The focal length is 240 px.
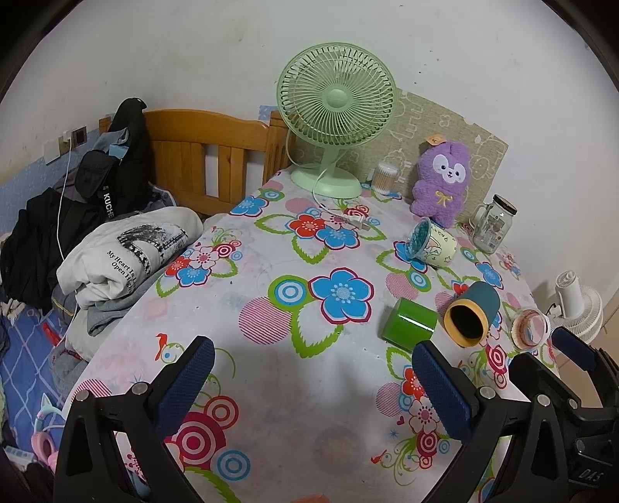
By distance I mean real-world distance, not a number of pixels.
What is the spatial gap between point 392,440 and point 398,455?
17 millimetres

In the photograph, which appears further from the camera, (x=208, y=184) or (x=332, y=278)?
(x=208, y=184)

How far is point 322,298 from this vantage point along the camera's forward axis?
28.4 centimetres

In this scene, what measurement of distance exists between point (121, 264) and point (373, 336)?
42.5cm

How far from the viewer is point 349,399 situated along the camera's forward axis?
198 mm

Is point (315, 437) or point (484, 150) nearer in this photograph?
point (315, 437)

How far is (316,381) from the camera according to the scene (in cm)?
20.7

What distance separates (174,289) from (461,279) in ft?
1.492

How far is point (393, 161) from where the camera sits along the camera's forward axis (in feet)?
1.831

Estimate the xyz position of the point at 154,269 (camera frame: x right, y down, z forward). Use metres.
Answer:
(-0.308, 0.000, 0.396)

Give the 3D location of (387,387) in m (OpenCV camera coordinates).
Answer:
(0.077, 0.118, 0.212)

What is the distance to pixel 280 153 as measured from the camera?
57.7 cm

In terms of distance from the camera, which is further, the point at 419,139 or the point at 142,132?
the point at 142,132

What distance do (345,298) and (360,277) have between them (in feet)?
0.160

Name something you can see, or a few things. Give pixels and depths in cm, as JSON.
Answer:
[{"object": "pale printed cup", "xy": [431, 245], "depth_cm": 34.0}, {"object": "green cup", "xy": [409, 323], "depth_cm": 22.5}]

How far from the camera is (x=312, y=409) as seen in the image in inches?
7.31

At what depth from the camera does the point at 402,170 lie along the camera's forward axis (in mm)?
565

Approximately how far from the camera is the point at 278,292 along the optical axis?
0.278m
